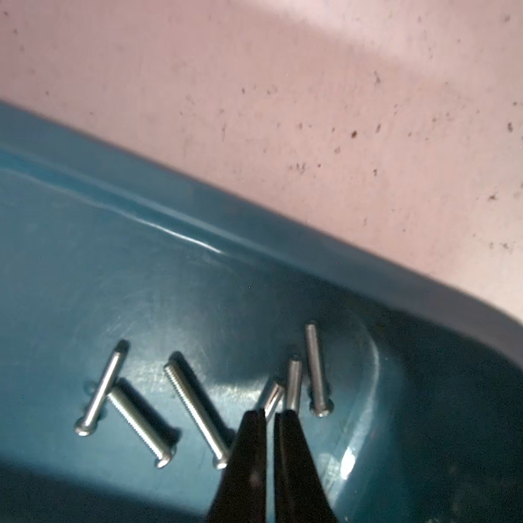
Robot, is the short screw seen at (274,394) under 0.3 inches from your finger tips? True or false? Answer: False
